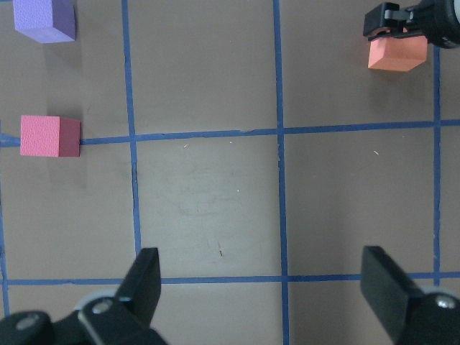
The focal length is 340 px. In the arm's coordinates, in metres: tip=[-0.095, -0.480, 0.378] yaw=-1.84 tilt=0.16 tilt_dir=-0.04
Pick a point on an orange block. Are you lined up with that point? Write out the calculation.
Orange block: pixel (392, 54)
Where the gripper would land: (258, 184)
Gap right in the image ≈ 0.181 m
Gap up in the image ≈ 0.181 m
Image right, in the arm's axes = (cos(yaw), sin(yaw)) = (cos(-1.84), sin(-1.84)) = (-0.266, -0.964)
Image up, in the arm's axes = (-sin(yaw), cos(yaw)) = (0.964, -0.266)
Move = gap right × image right + gap up × image up = 0.181 × (-0.266, -0.964) + 0.181 × (0.964, -0.266) = (0.126, -0.223) m
Target = tip + move = (-0.095, -0.480) + (0.126, -0.223) = (0.031, -0.703) m
Length of the move = √(0.126² + (-0.223)²) = 0.256 m
Lined up (within 0.02 m)? 0.256 ≥ 0.02, so no
